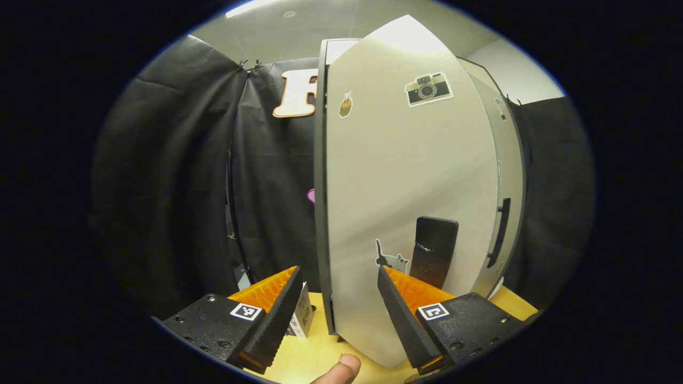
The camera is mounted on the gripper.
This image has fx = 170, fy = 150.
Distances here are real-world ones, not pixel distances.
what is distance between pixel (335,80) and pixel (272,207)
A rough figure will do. Around 58 cm, point to point.
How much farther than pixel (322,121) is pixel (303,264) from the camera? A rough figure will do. Around 42 cm deeper.
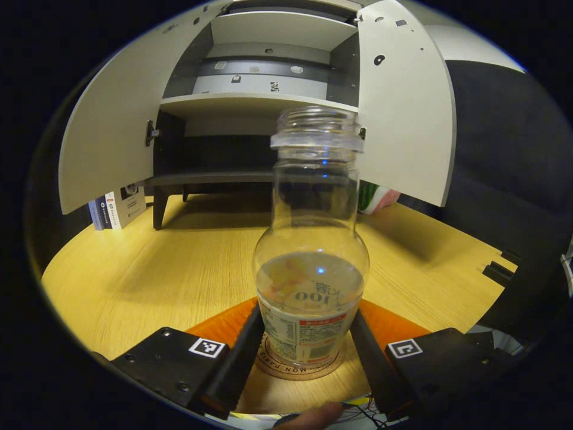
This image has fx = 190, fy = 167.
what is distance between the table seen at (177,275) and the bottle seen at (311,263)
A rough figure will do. Around 26 cm, point to point.
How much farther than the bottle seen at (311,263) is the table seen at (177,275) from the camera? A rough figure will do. Around 17 cm deeper.
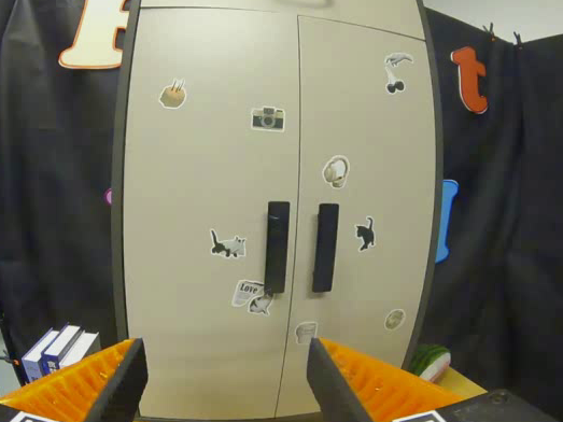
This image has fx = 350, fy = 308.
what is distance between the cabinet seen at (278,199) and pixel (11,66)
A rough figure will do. Around 79 cm, point to point.
